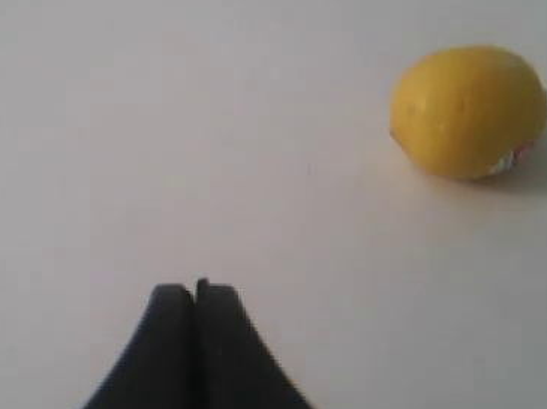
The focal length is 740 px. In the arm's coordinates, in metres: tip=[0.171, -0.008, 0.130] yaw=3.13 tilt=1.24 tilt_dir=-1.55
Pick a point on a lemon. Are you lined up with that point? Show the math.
Lemon: at (468, 113)
Going straight down, the gripper lands: below the picture
Gap right in the picture ≈ 0.102 m
Gap up in the picture ≈ 0.162 m
Picture right, in the arm's axes = (cos(yaw), sin(yaw)) = (cos(3.13), sin(3.13)) = (-1.000, 0.012)
Picture up, in the arm's axes = (-sin(yaw), cos(yaw)) = (-0.012, -1.000)
Move = gap right × picture right + gap up × picture up = 0.102 × (-1.000, 0.012) + 0.162 × (-0.012, -1.000) = (-0.104, -0.161) m
Target = tip + move = (0.171, -0.008) + (-0.104, -0.161) = (0.067, -0.169) m
Length of the move = √((-0.104)² + (-0.161)²) = 0.192 m
Lined up (within 0.02 m)? 0.192 ≥ 0.02, so no
